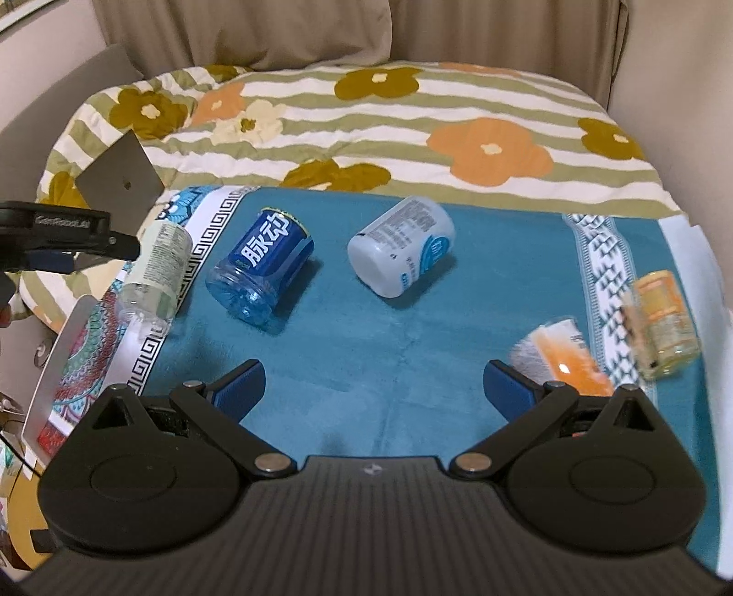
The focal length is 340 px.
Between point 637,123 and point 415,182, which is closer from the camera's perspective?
point 415,182

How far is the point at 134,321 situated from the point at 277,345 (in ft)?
0.586

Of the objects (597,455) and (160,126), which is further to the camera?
(160,126)

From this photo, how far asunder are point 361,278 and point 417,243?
6.3 centimetres

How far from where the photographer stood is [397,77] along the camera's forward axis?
0.911 meters

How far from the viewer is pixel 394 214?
10.64 inches

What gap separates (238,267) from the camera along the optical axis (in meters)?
0.250

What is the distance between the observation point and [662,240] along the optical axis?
301 millimetres

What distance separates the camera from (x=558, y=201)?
1.923 ft

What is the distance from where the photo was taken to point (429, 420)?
0.230 m

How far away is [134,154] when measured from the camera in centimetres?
67.0

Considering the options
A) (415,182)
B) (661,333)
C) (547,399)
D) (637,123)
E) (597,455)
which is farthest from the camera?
(637,123)

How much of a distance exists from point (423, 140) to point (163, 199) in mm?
673

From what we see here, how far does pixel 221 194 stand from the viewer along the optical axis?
40.8 centimetres

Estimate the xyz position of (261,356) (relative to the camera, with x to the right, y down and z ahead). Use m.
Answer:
(-0.092, 0.063, 0.273)

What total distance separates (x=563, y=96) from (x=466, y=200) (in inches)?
26.85

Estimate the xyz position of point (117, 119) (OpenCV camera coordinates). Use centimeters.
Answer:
(-87.1, -55.5, 83.1)

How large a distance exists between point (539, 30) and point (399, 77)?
650mm

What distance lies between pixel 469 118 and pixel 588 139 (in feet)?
1.087

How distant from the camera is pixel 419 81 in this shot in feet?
2.912

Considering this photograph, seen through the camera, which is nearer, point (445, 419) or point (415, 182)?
point (445, 419)

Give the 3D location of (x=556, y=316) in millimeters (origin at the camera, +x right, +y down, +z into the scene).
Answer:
(161, 31, 265)

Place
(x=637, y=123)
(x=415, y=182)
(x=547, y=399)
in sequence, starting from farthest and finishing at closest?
(x=637, y=123)
(x=415, y=182)
(x=547, y=399)
